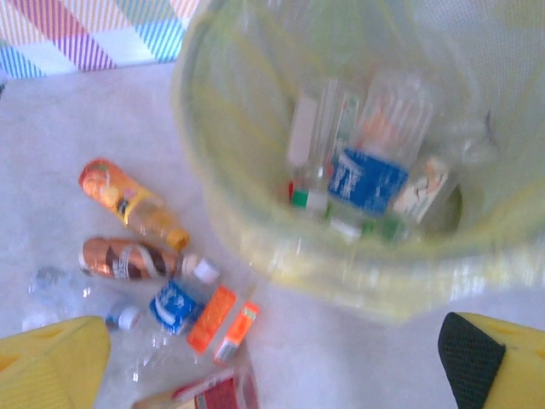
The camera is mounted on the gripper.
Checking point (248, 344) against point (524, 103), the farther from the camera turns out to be point (248, 344).
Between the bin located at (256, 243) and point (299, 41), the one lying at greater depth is point (299, 41).
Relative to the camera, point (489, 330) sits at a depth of 0.08 m.
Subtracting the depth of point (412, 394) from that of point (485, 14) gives -0.09 m.
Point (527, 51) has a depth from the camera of 0.25 m.
